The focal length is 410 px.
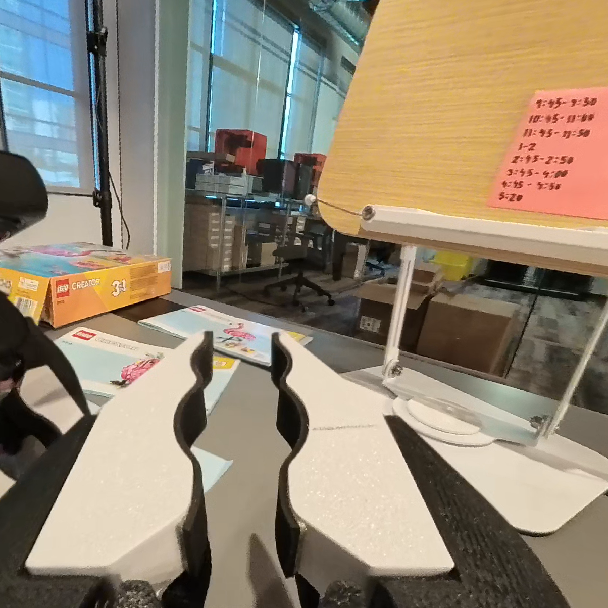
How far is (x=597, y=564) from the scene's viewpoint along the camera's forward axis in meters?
0.235

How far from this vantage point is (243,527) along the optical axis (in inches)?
8.13

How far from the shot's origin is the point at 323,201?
1.349 ft

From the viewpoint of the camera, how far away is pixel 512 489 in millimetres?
286

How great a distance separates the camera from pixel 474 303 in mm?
2858

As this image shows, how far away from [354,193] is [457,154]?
8.3 centimetres

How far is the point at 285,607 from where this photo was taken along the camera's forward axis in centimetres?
16.5

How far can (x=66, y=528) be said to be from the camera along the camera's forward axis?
0.058 m

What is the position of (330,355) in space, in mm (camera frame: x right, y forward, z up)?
(26, 510, -69)

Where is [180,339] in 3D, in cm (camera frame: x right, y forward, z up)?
(-15.7, 48.2, -4.7)

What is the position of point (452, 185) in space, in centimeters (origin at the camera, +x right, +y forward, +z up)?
(10.6, 35.1, 8.4)

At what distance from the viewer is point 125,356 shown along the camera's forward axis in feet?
1.308

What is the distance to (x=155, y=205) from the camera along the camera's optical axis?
11.222ft
